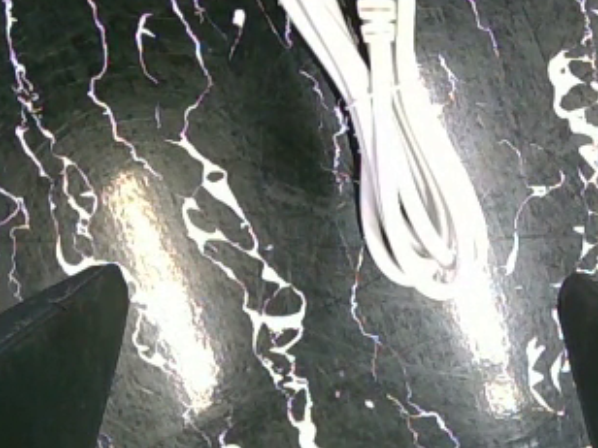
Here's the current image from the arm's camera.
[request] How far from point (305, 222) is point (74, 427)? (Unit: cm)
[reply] 20.3 centimeters
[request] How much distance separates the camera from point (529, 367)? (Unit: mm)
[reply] 338 millimeters
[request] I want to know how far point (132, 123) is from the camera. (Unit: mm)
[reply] 315 millimeters
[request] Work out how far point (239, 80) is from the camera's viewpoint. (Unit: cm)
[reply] 31.3 centimeters
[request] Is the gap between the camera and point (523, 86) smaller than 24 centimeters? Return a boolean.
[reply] false
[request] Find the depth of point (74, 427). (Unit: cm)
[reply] 12.8 centimeters
